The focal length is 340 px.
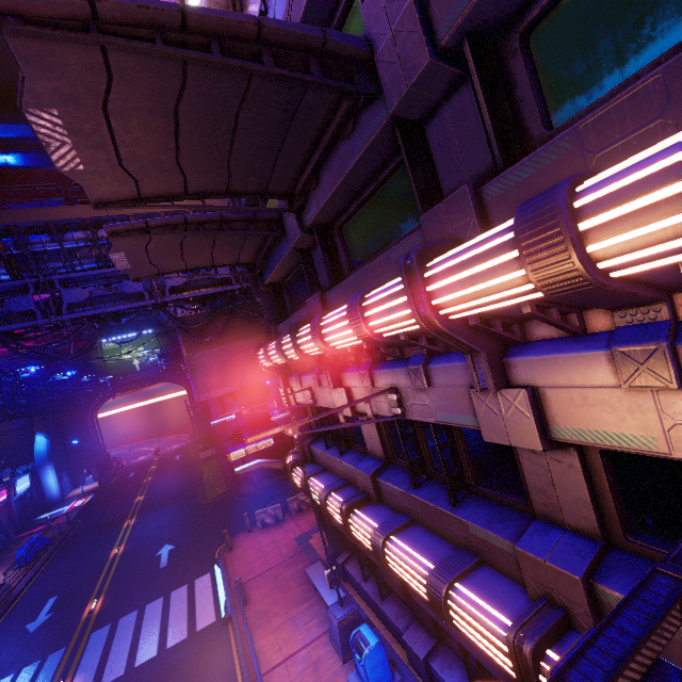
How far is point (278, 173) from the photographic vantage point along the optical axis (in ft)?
23.5

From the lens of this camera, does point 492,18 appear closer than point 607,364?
No

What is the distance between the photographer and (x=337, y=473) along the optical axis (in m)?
10.9

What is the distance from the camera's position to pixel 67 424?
150ft

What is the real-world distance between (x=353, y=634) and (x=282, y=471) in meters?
18.1

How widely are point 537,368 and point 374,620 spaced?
11.2 metres

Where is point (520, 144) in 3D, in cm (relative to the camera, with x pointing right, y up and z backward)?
(204, 224, -388)

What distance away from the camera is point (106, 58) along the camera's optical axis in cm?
392

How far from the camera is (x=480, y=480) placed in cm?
619

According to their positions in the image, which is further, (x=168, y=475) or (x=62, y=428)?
(x=62, y=428)

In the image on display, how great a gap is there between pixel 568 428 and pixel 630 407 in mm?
696

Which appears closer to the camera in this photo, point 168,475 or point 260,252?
point 260,252

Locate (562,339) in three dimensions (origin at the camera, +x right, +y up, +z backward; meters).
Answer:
(2.37, 0.02, -3.66)

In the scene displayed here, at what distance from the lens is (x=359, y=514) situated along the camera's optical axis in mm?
8180

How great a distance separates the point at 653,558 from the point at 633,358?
8.54 feet

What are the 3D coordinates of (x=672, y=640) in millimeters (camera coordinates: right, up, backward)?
(3221, -2911, -3309)

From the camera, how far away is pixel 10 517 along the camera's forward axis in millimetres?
33094

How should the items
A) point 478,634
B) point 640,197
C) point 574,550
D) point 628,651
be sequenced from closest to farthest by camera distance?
point 628,651 → point 640,197 → point 574,550 → point 478,634

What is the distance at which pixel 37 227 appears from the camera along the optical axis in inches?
675

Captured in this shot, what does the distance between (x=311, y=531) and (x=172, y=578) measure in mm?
7302

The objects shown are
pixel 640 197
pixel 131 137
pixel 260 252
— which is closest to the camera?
pixel 640 197

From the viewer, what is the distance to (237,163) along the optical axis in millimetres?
6539

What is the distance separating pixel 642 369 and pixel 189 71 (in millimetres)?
6004
